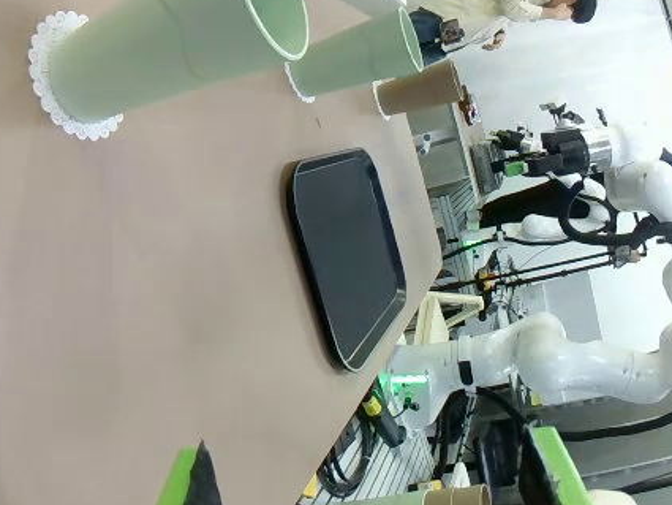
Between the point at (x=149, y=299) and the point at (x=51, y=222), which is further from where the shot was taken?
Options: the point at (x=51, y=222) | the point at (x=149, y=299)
the point at (x=149, y=299)
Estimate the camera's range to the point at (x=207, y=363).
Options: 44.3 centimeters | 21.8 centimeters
44.3 centimeters
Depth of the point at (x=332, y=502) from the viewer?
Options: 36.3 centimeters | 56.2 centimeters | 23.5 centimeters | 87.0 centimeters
87.0 centimeters
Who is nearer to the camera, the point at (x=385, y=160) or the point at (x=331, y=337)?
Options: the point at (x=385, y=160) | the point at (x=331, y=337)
the point at (x=331, y=337)
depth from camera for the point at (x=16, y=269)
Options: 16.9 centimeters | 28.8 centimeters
28.8 centimeters
